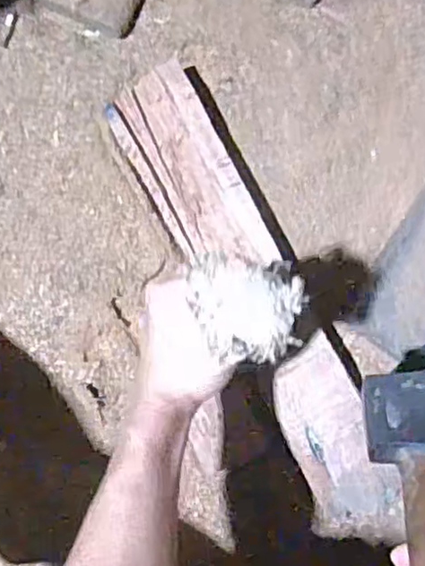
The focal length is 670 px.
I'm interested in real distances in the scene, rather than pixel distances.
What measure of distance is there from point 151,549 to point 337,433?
0.265 meters

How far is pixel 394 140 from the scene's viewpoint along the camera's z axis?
0.655m

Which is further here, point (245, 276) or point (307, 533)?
point (307, 533)

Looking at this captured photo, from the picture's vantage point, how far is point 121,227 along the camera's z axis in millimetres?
629

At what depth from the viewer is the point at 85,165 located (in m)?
0.630

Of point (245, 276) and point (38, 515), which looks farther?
point (38, 515)

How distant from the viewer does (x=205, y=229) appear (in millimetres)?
612

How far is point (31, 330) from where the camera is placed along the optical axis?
1.994 ft

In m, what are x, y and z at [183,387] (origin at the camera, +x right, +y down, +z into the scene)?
(-0.019, 0.066, 0.420)

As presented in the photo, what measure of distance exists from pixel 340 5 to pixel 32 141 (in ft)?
1.030

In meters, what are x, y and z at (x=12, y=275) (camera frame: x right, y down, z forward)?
(-0.186, -0.007, 0.614)

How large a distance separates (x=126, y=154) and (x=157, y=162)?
0.030 m

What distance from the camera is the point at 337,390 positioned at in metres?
0.588

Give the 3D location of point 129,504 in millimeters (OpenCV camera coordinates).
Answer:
(-46, 124, 362)

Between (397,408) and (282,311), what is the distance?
0.383ft

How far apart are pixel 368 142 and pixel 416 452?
0.333m

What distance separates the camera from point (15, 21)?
25.26 inches

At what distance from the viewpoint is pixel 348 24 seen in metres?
0.664

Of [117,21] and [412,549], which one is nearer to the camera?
[412,549]

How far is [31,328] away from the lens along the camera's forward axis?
60.8 centimetres

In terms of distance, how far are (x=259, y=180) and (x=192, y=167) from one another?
0.241ft
